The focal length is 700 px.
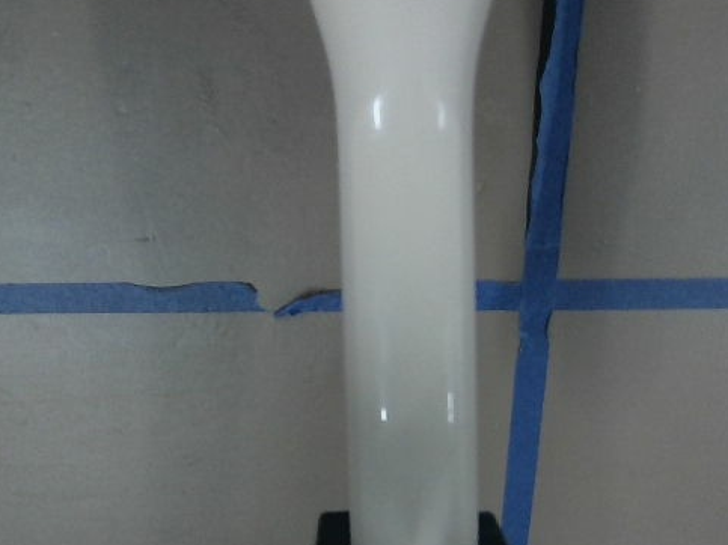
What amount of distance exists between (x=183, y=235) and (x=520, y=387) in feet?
0.370

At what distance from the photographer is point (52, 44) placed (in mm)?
184

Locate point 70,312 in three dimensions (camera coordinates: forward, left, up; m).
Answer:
(0.212, 0.090, -0.012)

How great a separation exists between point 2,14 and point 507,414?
0.183 metres

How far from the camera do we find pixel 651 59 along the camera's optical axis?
184 millimetres

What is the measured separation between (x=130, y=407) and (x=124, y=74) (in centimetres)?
10.4

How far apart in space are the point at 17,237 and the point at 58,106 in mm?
42

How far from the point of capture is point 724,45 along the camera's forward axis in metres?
0.182

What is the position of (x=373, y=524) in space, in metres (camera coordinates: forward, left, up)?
(0.122, -0.002, -0.045)

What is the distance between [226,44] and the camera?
184mm

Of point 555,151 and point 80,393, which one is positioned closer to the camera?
point 555,151

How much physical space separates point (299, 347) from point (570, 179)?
9.3 cm

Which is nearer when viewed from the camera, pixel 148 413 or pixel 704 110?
pixel 704 110

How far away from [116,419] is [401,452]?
0.138m

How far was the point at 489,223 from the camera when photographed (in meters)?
0.200

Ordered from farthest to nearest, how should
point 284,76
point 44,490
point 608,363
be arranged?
point 44,490, point 608,363, point 284,76

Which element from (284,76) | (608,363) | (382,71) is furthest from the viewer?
(608,363)

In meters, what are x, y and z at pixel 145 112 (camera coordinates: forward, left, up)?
(0.190, 0.059, 0.043)

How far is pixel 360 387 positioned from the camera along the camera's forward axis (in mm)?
122

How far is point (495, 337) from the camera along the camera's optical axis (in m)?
0.212

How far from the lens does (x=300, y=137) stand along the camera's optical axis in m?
0.192

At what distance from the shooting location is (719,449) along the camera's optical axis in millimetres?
226

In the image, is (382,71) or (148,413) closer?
(382,71)
